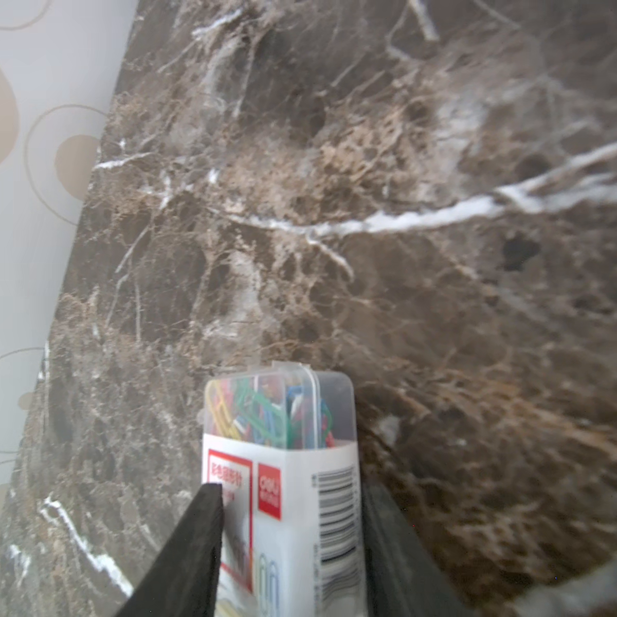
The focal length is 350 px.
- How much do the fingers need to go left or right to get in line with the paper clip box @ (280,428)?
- 0.2 centimeters left.
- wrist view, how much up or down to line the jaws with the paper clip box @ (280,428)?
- 2.5 centimeters up.
